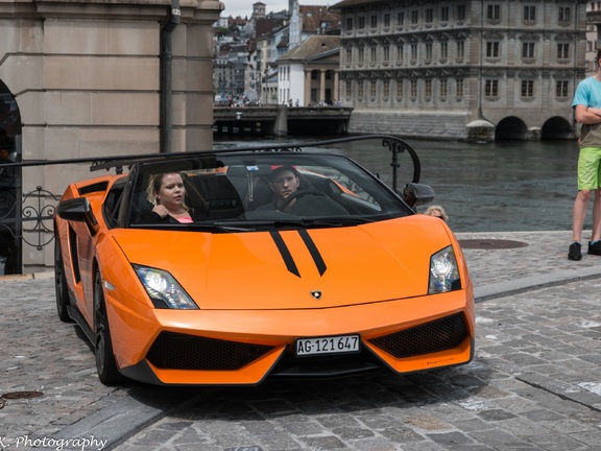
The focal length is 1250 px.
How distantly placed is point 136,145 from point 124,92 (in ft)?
2.10

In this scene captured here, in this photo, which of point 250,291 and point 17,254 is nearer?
point 250,291

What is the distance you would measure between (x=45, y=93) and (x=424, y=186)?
815cm

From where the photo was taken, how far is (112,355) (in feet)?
20.2

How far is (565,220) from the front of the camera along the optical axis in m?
37.1

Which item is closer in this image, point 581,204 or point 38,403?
point 38,403

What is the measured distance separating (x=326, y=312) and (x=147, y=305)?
81 cm

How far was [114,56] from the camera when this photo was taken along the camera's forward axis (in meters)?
14.5

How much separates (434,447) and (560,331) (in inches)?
117

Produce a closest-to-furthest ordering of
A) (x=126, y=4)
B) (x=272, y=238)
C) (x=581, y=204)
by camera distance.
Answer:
(x=272, y=238) → (x=581, y=204) → (x=126, y=4)

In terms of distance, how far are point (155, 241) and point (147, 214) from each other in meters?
0.49

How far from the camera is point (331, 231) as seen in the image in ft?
21.0

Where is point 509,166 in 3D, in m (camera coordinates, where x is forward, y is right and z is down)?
(71.02, 11.84, -3.34)

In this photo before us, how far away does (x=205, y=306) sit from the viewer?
18.4 feet

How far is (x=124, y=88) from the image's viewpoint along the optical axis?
14536 millimetres

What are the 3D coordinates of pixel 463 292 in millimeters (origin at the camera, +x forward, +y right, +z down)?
(6009, 782, 322)

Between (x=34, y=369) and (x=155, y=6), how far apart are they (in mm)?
8277

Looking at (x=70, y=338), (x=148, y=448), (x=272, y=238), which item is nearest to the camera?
(x=148, y=448)

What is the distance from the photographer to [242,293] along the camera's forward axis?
570cm

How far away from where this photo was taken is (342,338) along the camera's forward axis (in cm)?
555

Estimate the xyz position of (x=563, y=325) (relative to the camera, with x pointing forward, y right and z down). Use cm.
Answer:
(808, 170, 64)

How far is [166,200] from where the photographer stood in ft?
22.5
